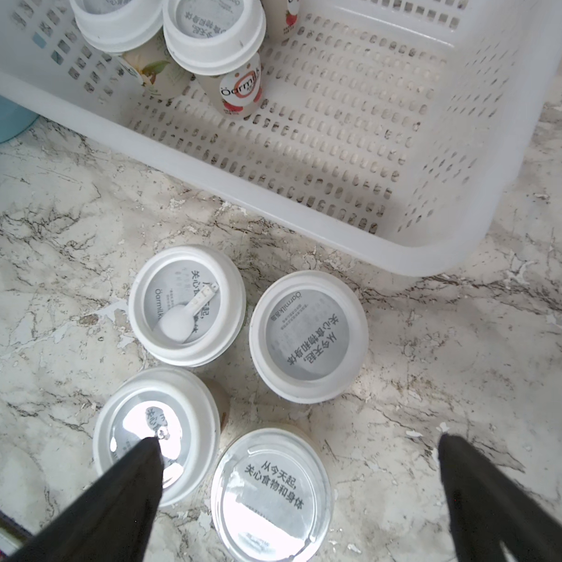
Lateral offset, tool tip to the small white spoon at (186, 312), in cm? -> left 6.7
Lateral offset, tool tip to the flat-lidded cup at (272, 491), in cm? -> left 1.3
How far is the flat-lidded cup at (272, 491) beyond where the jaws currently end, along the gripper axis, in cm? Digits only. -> 4.9
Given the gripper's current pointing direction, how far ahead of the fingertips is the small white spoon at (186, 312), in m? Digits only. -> 0.101
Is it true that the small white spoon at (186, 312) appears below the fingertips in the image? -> no
